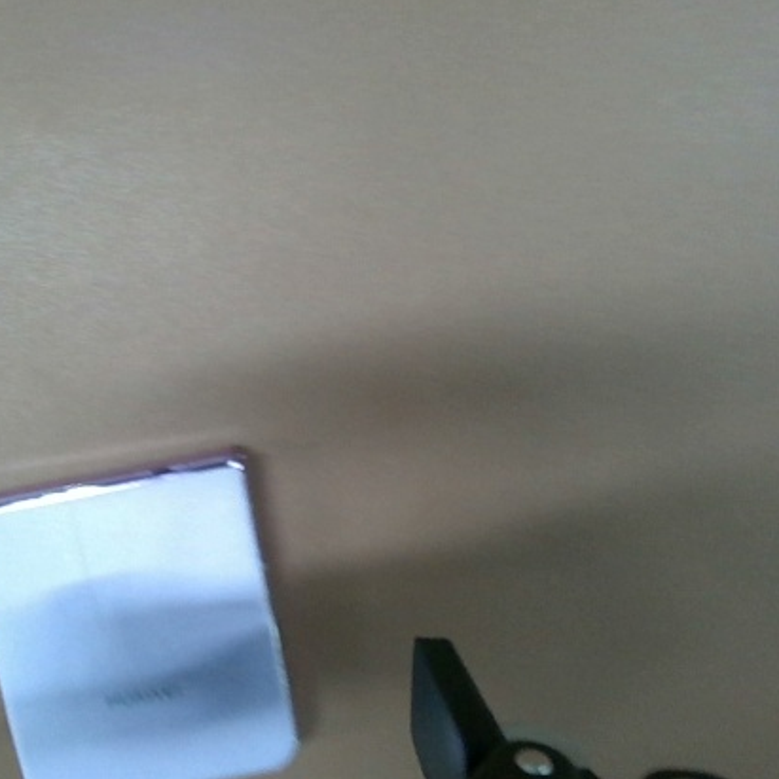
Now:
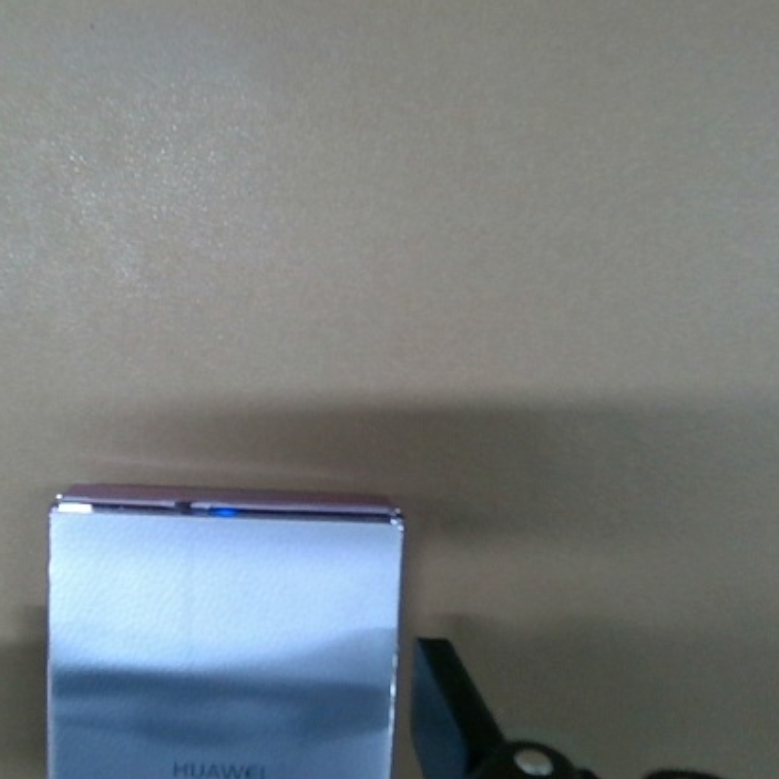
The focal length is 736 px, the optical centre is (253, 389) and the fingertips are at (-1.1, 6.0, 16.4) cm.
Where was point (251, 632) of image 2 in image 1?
[140, 580]
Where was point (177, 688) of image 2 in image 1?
[92, 637]
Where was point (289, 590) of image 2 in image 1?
[162, 539]
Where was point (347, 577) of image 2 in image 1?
[206, 518]
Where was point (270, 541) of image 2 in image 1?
[136, 503]
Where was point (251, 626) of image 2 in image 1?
[139, 575]
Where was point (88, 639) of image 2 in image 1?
[15, 616]
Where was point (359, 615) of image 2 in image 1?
[224, 546]
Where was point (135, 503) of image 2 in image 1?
[23, 497]
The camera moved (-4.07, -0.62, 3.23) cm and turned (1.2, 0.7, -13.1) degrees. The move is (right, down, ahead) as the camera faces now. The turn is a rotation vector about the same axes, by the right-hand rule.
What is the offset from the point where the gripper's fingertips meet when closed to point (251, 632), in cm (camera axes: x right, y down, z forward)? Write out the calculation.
Same point in image 1: (140, 580)
Lens distortion: small
Without the rotation = (140, 580) rotated by (-1.2, -0.7, 13.1) degrees = (88, 565)
Disparity in x = 88 - 251 = -163 px
Pixels from centre = 88 - 253 = -165 px
Depth = (focal length × move right - pixels from centre × move ahead) / disparity = (736 × (-4.07) - (-165) × 3.23) / (-163) = (-2995.52 - (-532.95)) / (-163) = -2462.57 / (-163) = 15.1 cm
Right of the camera = (x - centre x) × depth / focal length = (251 - 253) × 15.1 / 736 = 0.0 cm
Down from the camera = (y - centre y) × depth / focal length = (632 - 389) × 15.1 / 736 = 5.0 cm
Offset = (right, down, depth) - fingertips = (0.0, 5.0, 15.1) - (-1.1, 6.0, 16.4) = (1.1, -1.0, -1.3) cm
Between the fingers? maybe
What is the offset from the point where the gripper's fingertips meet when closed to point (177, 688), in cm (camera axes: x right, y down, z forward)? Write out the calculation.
Same point in image 1: (92, 637)
Lens distortion: small
Without the rotation = (92, 637) rotated by (-1.2, -0.7, 13.1) degrees = (27, 610)
Disparity in x = 27 - 177 = -150 px
Pixels from centre = 27 - 253 = -226 px
Depth = (focal length × move right - pixels from centre × move ahead) / disparity = (736 × (-4.07) - (-226) × 3.23) / (-150) = (-2995.52 - (-729.98)) / (-150) = -2265.54 / (-150) = 15.1 cm
Right of the camera = (x - centre x) × depth / focal length = (177 - 253) × 15.1 / 736 = -1.6 cm
Down from the camera = (y - centre y) × depth / focal length = (688 - 389) × 15.1 / 736 = 6.1 cm
Offset = (right, down, depth) - fingertips = (-1.6, 6.1, 15.1) - (-1.1, 6.0, 16.4) = (-0.5, 0.1, -1.3) cm
Between the fingers? yes
